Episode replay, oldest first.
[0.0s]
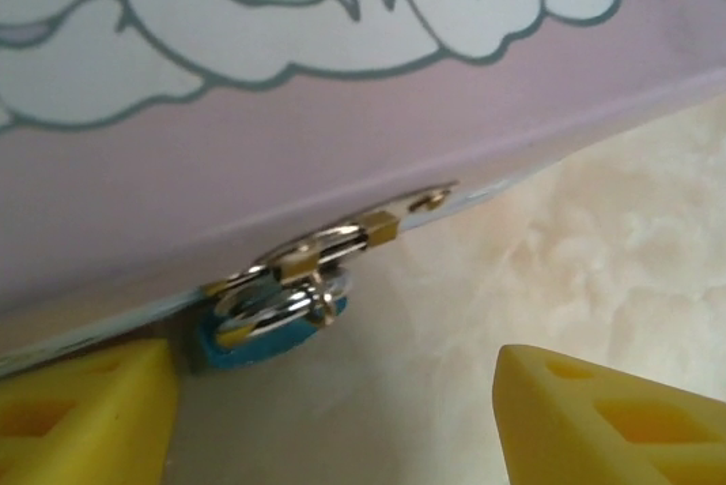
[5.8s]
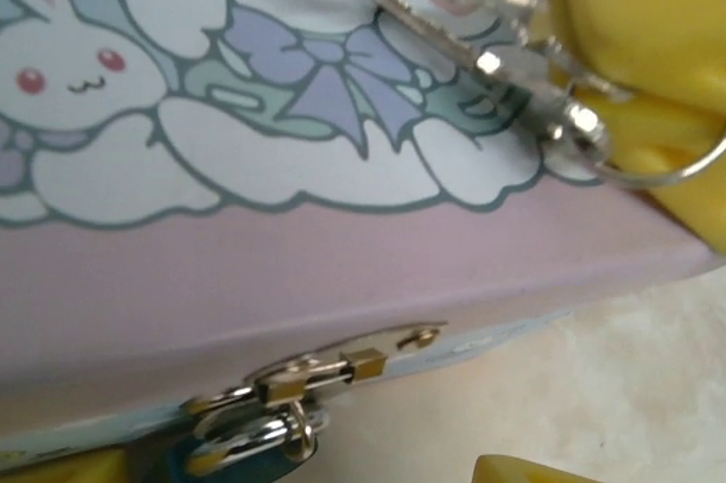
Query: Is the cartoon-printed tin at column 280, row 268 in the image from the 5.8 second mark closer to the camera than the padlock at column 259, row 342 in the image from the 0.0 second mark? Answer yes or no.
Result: yes
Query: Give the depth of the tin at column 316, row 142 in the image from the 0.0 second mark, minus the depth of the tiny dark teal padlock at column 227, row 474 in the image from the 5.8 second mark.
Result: -34 millimeters
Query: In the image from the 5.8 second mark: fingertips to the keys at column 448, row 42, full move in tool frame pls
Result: 16 millimeters to the right; 69 millimeters up; 1 millimeter back
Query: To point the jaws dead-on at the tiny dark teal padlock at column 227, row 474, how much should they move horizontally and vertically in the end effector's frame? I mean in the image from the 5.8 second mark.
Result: 12 millimeters to the left; 9 millimeters up
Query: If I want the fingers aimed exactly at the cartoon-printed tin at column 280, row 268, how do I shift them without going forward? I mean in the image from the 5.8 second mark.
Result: 2 millimeters to the left; 51 millimeters up
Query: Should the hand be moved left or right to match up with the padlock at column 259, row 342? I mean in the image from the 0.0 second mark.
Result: left
